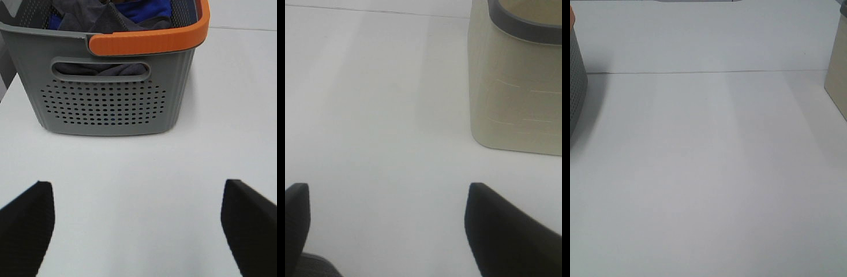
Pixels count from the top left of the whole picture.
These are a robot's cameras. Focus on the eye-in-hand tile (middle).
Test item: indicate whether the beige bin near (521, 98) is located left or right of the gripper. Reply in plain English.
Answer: Right, no doubt.
